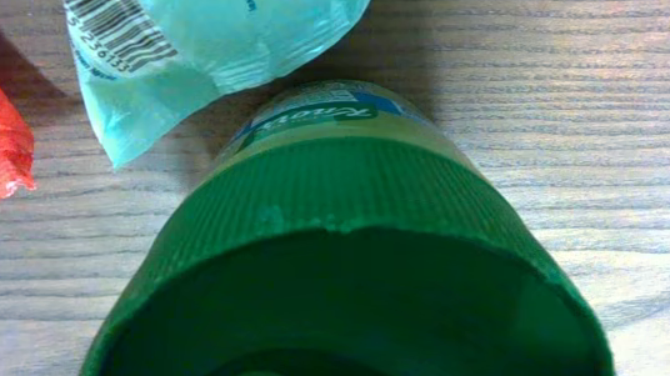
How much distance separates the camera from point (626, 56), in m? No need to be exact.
0.12 m
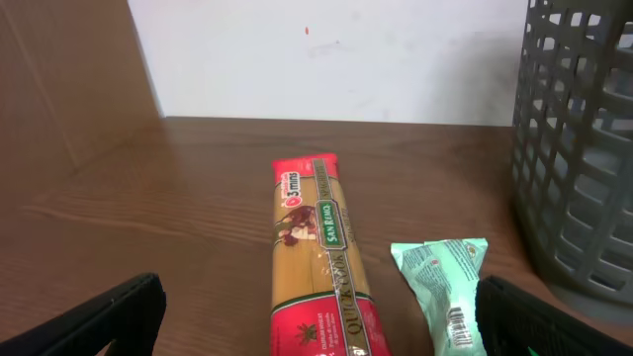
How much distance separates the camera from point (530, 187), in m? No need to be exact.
0.30 m
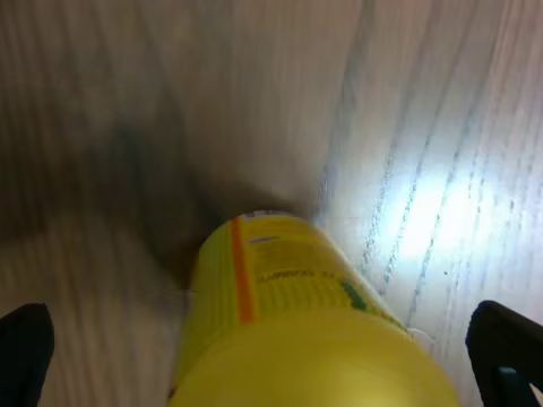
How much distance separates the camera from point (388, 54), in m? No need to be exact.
0.13 m
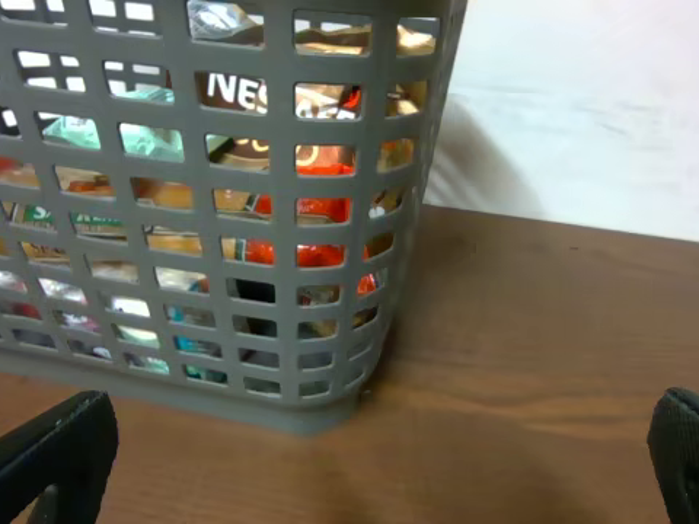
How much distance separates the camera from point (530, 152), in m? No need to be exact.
0.57 m
